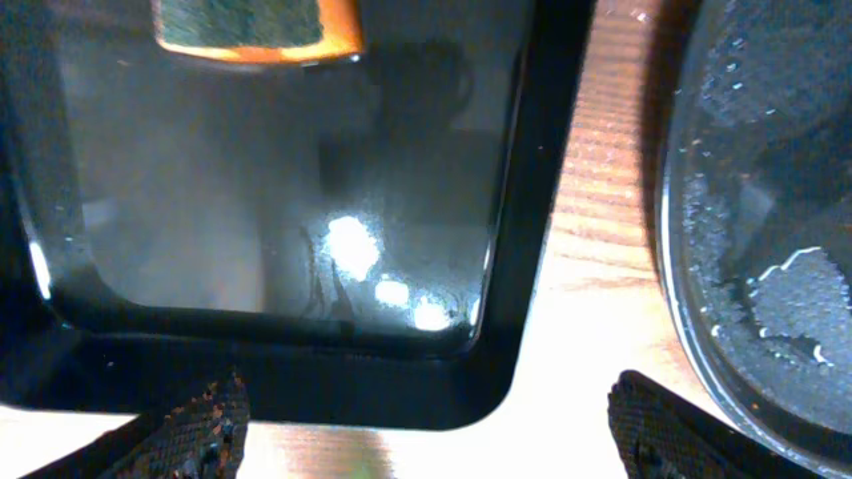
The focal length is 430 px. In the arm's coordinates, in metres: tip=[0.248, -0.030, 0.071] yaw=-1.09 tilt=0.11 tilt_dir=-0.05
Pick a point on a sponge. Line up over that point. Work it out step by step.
Sponge: pixel (229, 31)
Where the gripper would land: (416, 255)
Offset right in the image ≈ -0.051 m
Offset up in the image ≈ 0.077 m
Image right, in the arm's axes = (cos(yaw), sin(yaw)) = (cos(-1.09), sin(-1.09)) = (0.462, -0.887)
Image up, in the arm's axes = (-sin(yaw), cos(yaw)) = (0.887, 0.462)
Move = offset right * image right + offset up * image up = -0.051 * (0.462, -0.887) + 0.077 * (0.887, 0.462) = (0.045, 0.081) m
Target = tip + move = (0.248, -0.030) + (0.045, 0.081) = (0.293, 0.051) m
Distance to move = sqrt(0.045^2 + 0.081^2) = 0.093 m
Lined up before moving (within 0.02 m)? 0.093 >= 0.02, so no
